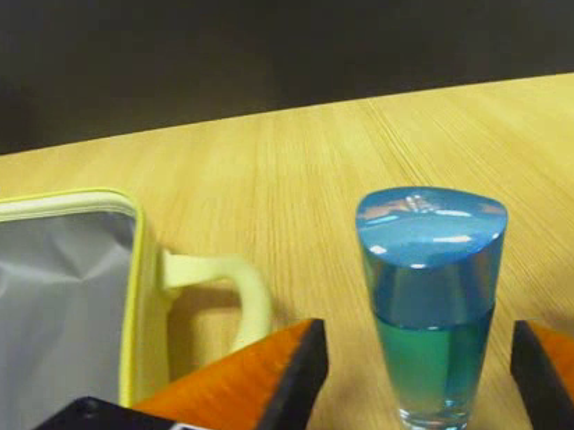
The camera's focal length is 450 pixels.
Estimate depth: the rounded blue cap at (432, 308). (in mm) 105 millimeters
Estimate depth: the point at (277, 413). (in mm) 99 millimeters
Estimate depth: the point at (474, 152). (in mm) 379 millimeters
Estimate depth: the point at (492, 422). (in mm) 175 millimeters
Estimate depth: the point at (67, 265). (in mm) 309 millimeters
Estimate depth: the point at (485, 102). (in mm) 479 millimeters
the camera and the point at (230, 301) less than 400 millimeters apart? yes
